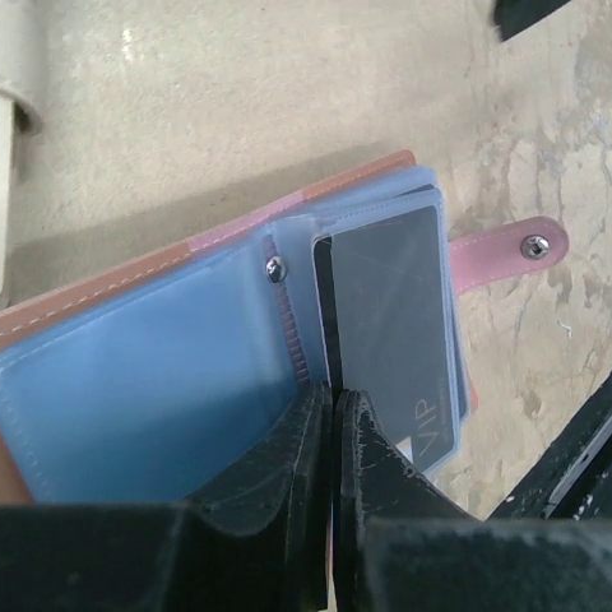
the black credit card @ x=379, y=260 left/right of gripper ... Right.
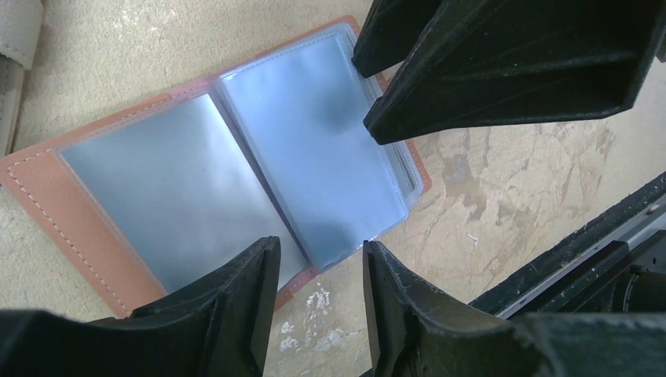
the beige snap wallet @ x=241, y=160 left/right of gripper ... Left.
